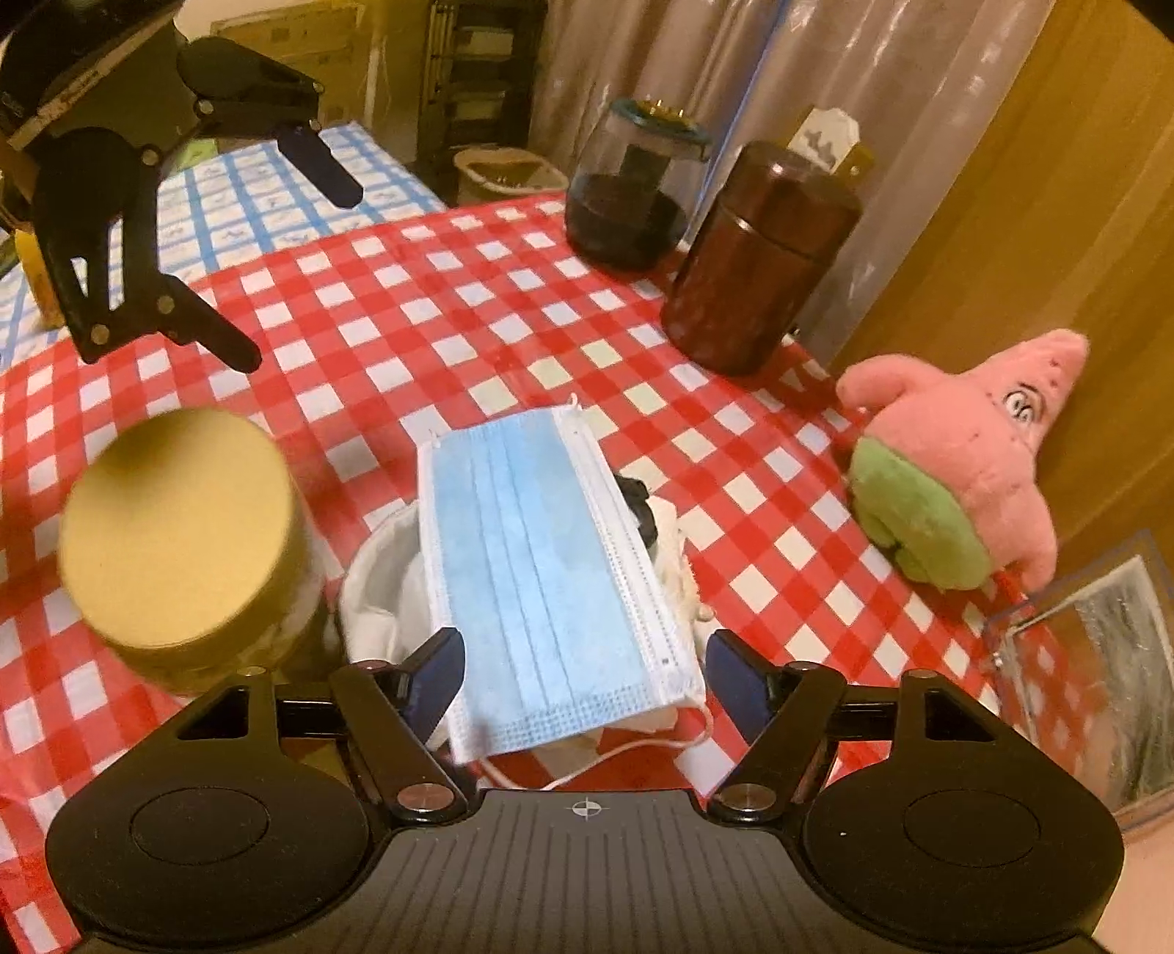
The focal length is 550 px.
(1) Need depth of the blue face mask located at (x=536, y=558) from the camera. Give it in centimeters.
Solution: That's 21 cm.
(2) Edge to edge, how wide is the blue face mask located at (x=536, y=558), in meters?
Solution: Around 0.08 m across.
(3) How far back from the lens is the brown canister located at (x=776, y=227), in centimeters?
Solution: Around 35 cm.
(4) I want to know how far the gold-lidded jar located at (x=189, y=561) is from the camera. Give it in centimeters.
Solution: The gold-lidded jar located at (x=189, y=561) sits about 12 cm away.
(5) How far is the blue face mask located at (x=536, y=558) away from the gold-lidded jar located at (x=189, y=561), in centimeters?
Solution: Close to 12 cm.
